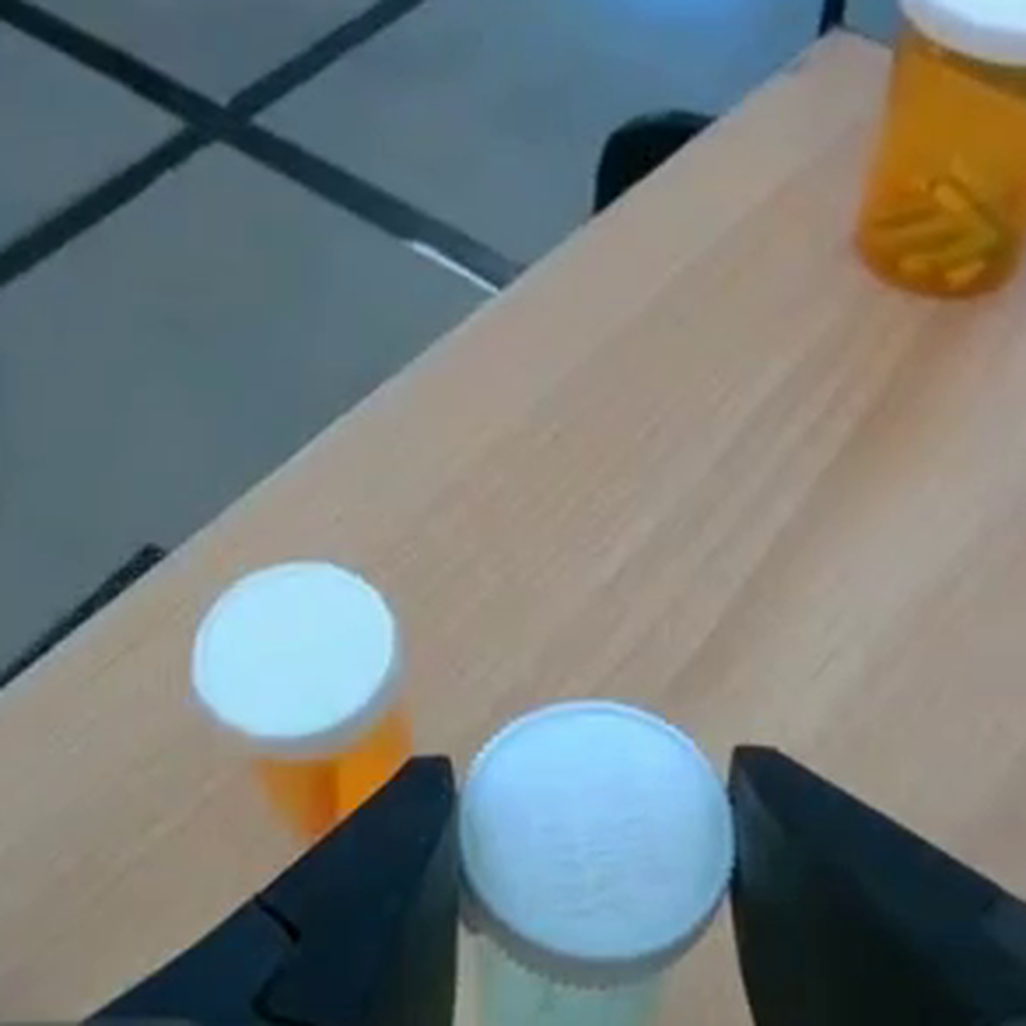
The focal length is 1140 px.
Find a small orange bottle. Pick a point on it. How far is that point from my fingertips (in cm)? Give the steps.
Where the fingertips would meet: at (586, 808), depth ≈ 11.0 cm
Small orange bottle: at (295, 663), depth ≈ 14.3 cm
Ahead = object depth − fingertip depth = 14.3 − 11.0 = 3.3 cm
Right of the fingertips ≈ -3.3 cm
Down from the fingertips ≈ -1.2 cm
Straight-line distance = √(ahead² + right² + down²) = √(3.3² + (-3.3)² + (-1.2)²) = 4.8 cm
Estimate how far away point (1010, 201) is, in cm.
24.1
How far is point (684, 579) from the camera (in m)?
0.220
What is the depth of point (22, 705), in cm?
21.2
